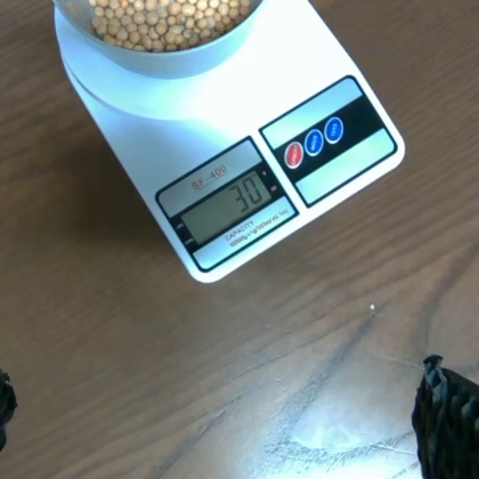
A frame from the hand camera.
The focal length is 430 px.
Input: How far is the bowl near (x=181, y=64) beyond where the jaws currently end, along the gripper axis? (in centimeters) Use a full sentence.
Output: The gripper's remaining advance to be level with the bowl near (x=181, y=64) is 16.4 cm.
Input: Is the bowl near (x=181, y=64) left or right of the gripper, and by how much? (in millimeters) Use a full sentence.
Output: Measured left/right from the fingertips, the bowl near (x=181, y=64) sits 17 mm to the left.
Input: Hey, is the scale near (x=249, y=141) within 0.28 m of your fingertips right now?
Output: yep
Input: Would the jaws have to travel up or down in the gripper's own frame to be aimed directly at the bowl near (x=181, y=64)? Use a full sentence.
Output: To aim directly at the bowl near (x=181, y=64), the end effector must shift, in its own frame, up.
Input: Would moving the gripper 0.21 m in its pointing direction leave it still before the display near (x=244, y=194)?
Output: nope
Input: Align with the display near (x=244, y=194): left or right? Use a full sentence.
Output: In this image, the display near (x=244, y=194) sits on the gripper's right.
